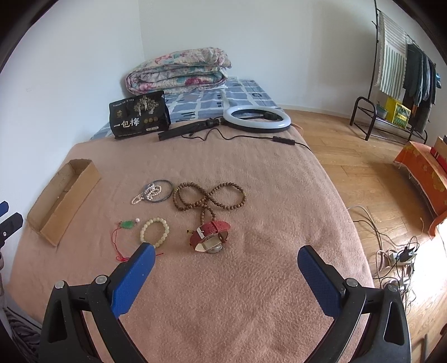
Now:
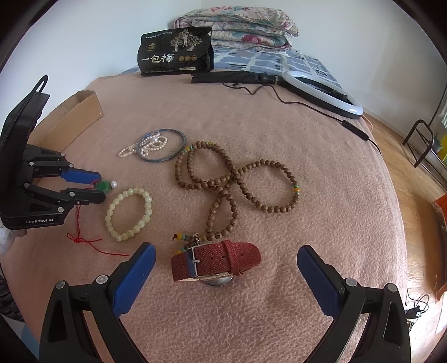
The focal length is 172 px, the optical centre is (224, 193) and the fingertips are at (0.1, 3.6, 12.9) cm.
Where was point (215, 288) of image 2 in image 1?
[215, 254]
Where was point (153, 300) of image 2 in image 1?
[185, 271]
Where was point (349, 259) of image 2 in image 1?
[288, 220]
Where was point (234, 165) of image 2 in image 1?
[206, 191]
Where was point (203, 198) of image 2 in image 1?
[194, 212]
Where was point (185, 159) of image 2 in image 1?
[177, 195]
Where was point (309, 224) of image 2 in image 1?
[255, 208]
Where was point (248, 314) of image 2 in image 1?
[237, 260]
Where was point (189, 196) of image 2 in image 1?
[186, 213]
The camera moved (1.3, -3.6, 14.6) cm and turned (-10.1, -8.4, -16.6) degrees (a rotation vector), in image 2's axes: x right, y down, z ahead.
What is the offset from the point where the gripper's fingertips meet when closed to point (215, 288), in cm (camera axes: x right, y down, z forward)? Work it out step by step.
In image 1: (215, 254)
Lens distortion: too large to triangulate
Depth by eye ≈ 13.0 cm
Right of the camera ≈ -0.8 cm
Down from the camera ≈ 8.0 cm
From the fingertips = (right, down, depth) - fingertips = (-0.8, 8.0, 13.0) - (0.1, 3.6, 12.9) = (-0.9, 4.4, 0.1) cm
If I closed now, would that point be between the fingertips? no
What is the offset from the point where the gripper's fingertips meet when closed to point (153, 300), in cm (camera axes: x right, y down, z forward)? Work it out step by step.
In image 1: (185, 271)
Lens distortion: too large to triangulate
Depth by eye ≈ 12.0 cm
Right of the camera ≈ -6.2 cm
Down from the camera ≈ 9.3 cm
From the fingertips = (right, down, depth) - fingertips = (-6.2, 9.3, 12.0) - (0.1, 3.6, 12.9) = (-6.3, 5.7, -0.9) cm
If I closed now, would that point be between the fingertips? no
